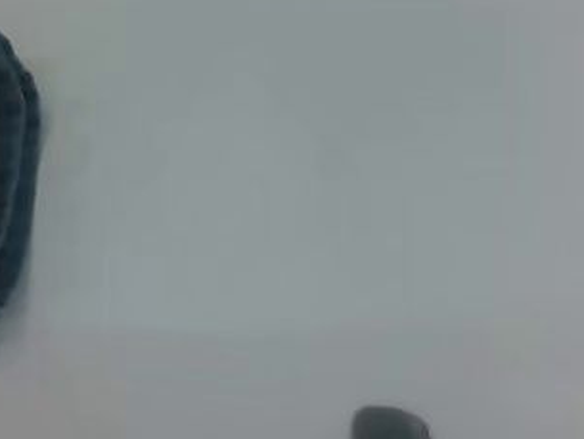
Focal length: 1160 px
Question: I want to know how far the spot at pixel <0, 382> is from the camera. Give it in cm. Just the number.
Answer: 49.7

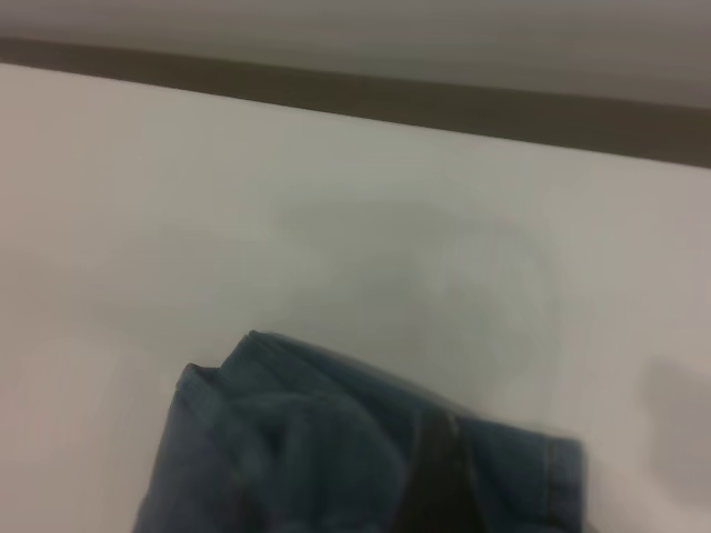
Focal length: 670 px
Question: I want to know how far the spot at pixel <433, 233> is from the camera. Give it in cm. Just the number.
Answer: 40.6

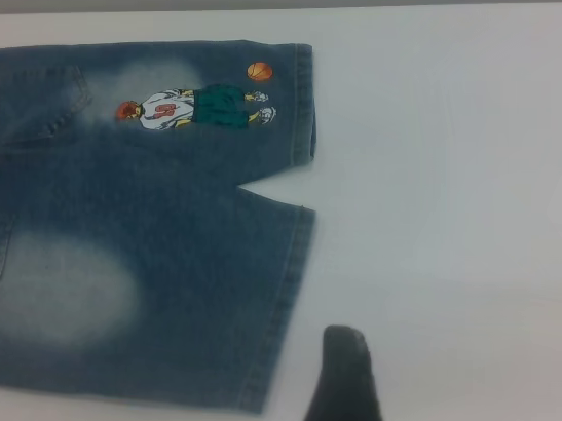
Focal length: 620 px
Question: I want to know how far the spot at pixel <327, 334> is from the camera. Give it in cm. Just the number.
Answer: 47.1

